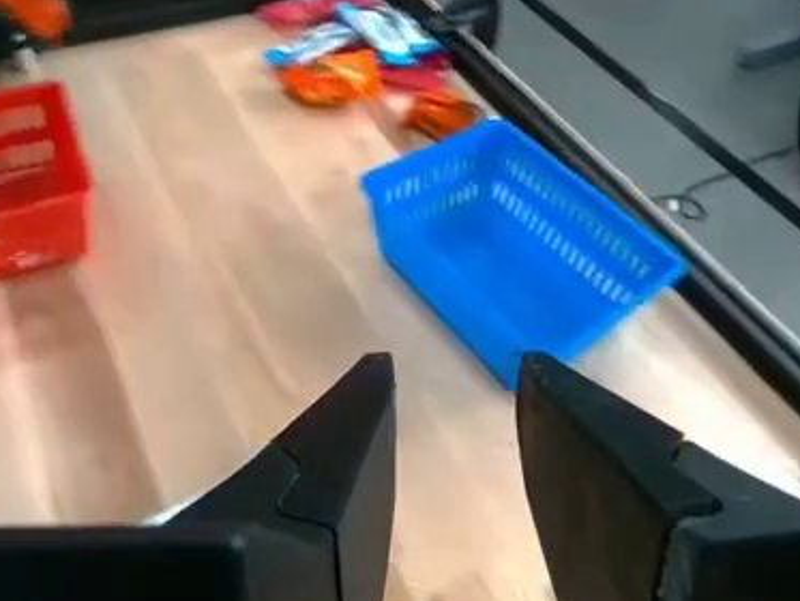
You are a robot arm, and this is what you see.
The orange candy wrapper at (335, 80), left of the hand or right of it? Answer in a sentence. Relative to the gripper, the orange candy wrapper at (335, 80) is on the left.
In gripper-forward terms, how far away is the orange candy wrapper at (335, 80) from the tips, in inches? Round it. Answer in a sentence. To be level with the orange candy wrapper at (335, 80), the gripper must still advance 17 in.
